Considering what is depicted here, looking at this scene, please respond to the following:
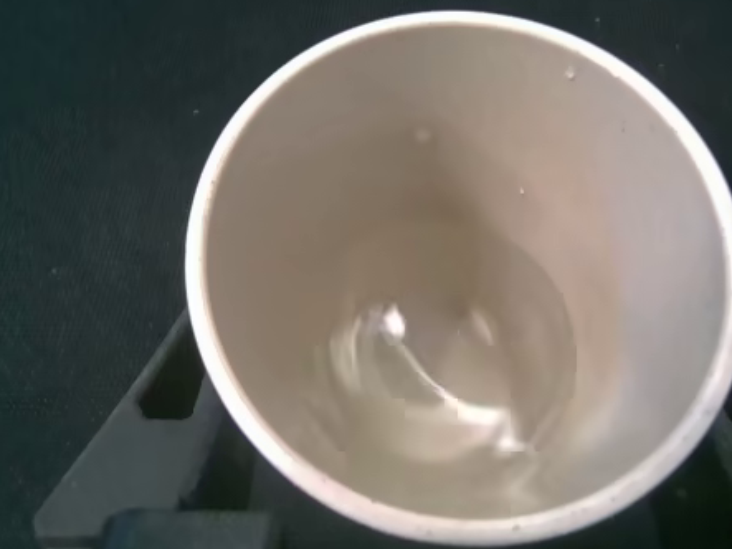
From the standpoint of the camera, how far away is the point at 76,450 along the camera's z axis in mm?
159

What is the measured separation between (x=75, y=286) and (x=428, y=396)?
12.3 cm

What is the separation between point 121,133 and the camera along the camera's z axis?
203 mm

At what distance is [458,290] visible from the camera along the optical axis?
137 millimetres

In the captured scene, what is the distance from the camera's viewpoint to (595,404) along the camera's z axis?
0.099 meters

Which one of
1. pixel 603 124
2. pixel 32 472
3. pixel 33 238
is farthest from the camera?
pixel 33 238

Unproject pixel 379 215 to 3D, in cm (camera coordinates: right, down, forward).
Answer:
(0.3, -1.3, 12.1)

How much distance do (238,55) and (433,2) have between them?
79 millimetres

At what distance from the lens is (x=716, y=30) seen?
0.647 ft

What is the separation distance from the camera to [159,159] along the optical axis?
0.197 metres

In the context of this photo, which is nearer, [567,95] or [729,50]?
[567,95]

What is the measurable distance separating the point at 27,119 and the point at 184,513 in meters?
0.197

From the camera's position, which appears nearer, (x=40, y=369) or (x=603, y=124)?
(x=603, y=124)

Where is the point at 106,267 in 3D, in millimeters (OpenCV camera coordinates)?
(-85, -2, 182)

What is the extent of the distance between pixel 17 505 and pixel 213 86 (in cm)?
15.0

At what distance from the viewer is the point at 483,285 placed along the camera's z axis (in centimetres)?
13.4

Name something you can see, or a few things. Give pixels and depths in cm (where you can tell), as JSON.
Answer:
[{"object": "cream cup", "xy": [465, 273], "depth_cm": 13.4}, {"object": "little clear water", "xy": [445, 381]}]

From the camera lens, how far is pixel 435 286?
0.453 feet
